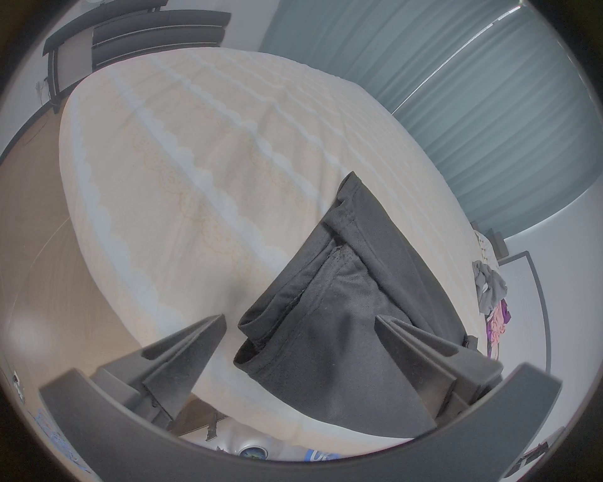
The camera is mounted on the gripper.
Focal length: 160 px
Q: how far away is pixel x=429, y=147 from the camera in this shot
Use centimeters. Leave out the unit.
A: 105.9
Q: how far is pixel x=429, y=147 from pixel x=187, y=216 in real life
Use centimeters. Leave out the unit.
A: 174.1
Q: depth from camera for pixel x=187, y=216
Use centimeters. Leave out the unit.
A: 9.2
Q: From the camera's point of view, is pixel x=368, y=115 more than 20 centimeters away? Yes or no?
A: yes
